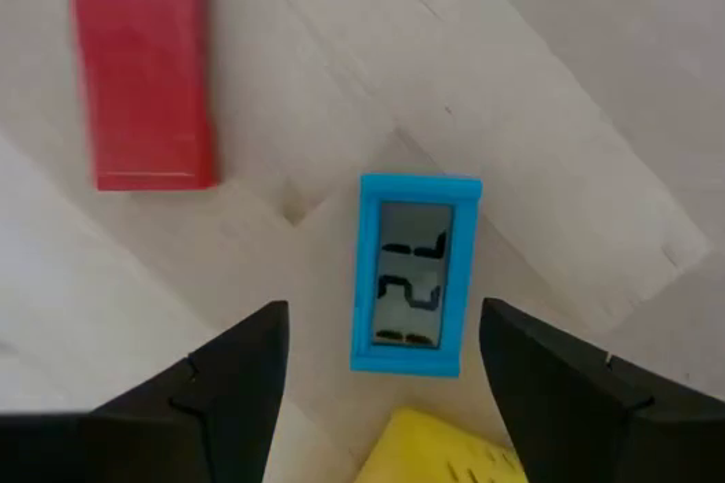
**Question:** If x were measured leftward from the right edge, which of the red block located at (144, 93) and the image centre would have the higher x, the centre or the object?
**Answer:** the object

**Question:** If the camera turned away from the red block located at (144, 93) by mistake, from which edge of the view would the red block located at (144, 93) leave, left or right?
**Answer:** left

